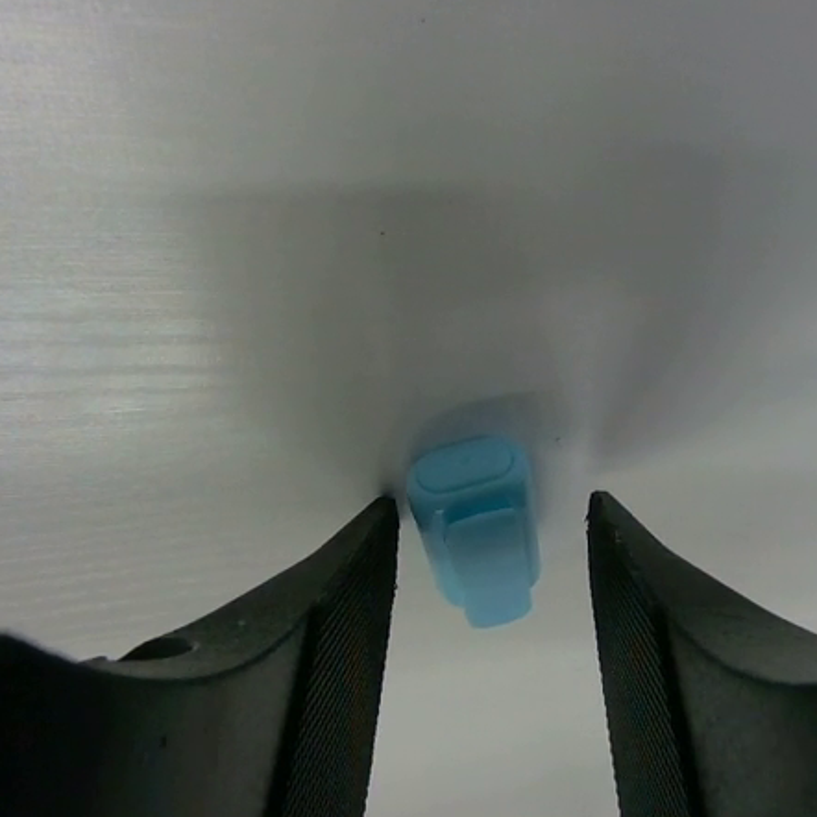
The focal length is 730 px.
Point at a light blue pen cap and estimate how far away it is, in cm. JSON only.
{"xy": [470, 490], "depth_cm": 13.3}
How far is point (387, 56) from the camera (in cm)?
8.6
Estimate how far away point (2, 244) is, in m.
0.091
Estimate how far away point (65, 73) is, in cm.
8.0
